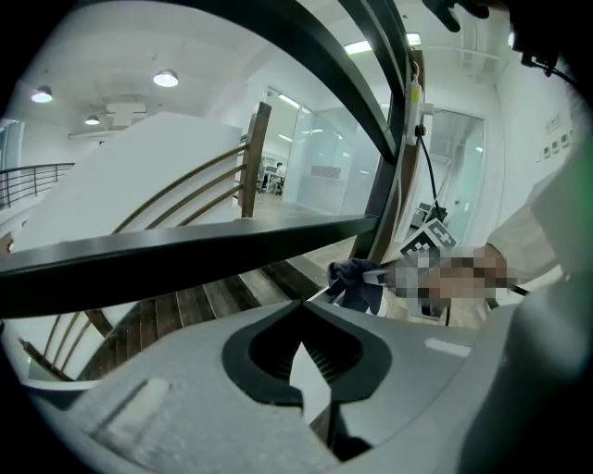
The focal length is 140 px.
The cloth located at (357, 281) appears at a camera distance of 31.8 cm.
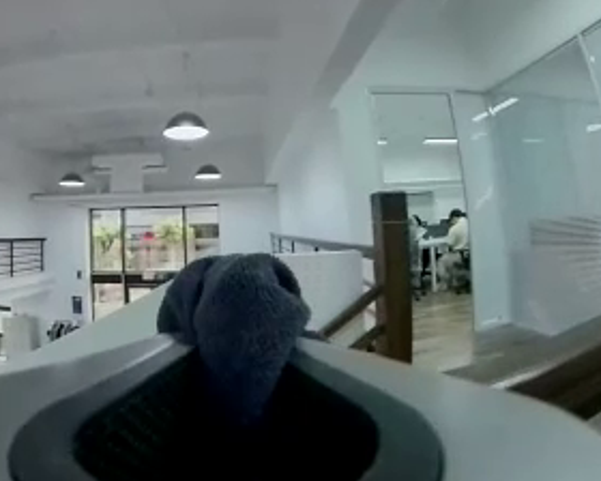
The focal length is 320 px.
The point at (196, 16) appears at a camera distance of 296.3 cm.
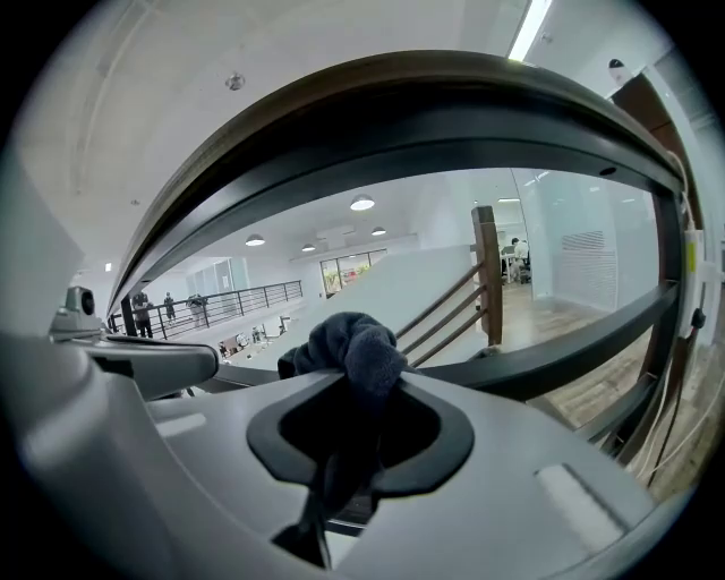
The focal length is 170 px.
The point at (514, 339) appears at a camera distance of 127.8 cm.
